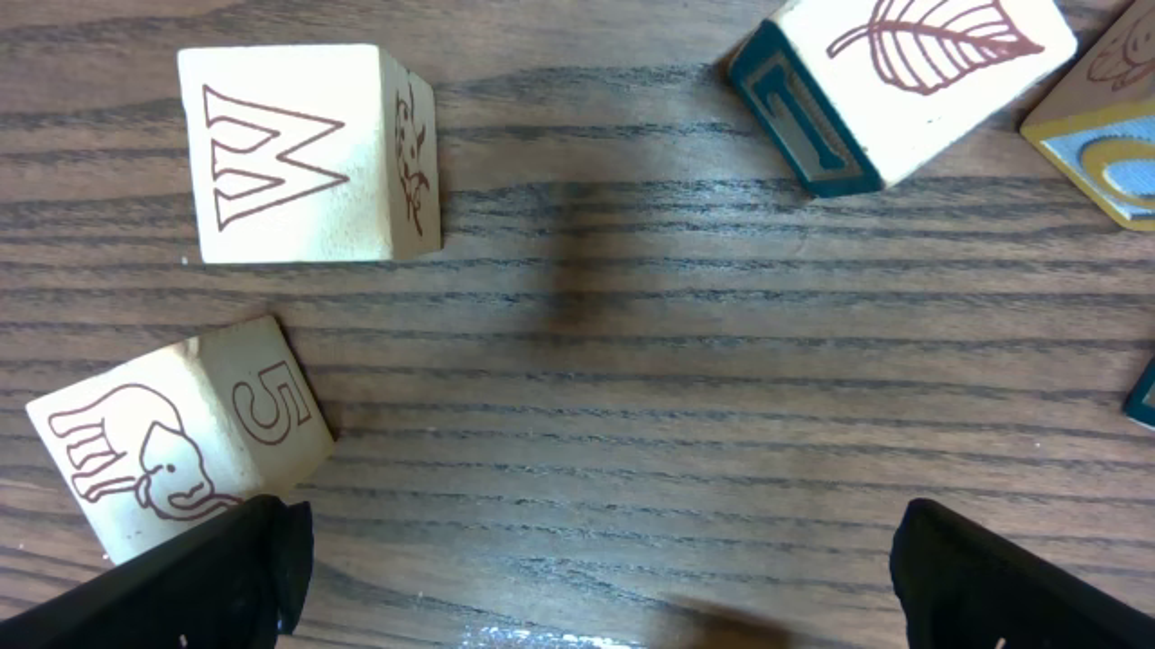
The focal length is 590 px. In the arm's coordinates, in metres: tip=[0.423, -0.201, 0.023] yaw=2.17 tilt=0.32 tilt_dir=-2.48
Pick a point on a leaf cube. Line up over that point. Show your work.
Leaf cube: at (887, 82)
Where the gripper would land: (578, 469)
Offset right in the picture: about 0.042 m
Offset up in the picture: about 0.069 m
Picture right, in the arm's axes = (cos(yaw), sin(yaw)) = (cos(2.17), sin(2.17)) = (-0.564, 0.826)
Picture up, in the arm's axes = (-sin(yaw), cos(yaw)) = (-0.826, -0.564)
Move = offset right * picture right + offset up * picture up = 0.042 * (-0.564, 0.826) + 0.069 * (-0.826, -0.564) = (-0.081, -0.004) m
Target = tip + move = (0.423, -0.201) + (-0.081, -0.004) = (0.342, -0.205) m
Distance to move = sqrt((-0.081)^2 + (-0.004)^2) = 0.081 m
Lined up to begin with (within 0.02 m)? 0.081 >= 0.02, so no
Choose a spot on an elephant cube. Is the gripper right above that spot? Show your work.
Elephant cube: at (172, 453)
Where the gripper would land: (578, 469)
Offset right in the picture: about -0.063 m
Offset up in the picture: about 0.014 m
Picture right, in the arm's axes = (cos(yaw), sin(yaw)) = (cos(2.17), sin(2.17)) = (-0.564, 0.826)
Picture up, in the arm's axes = (-sin(yaw), cos(yaw)) = (-0.826, -0.564)
Move = offset right * picture right + offset up * picture up = -0.063 * (-0.564, 0.826) + 0.014 * (-0.826, -0.564) = (0.024, -0.060) m
Target = tip + move = (0.423, -0.201) + (0.024, -0.060) = (0.447, -0.261) m
Distance to move = sqrt(0.024^2 + (-0.060)^2) = 0.065 m
Lined up (within 0.02 m)? 0.065 >= 0.02, so no
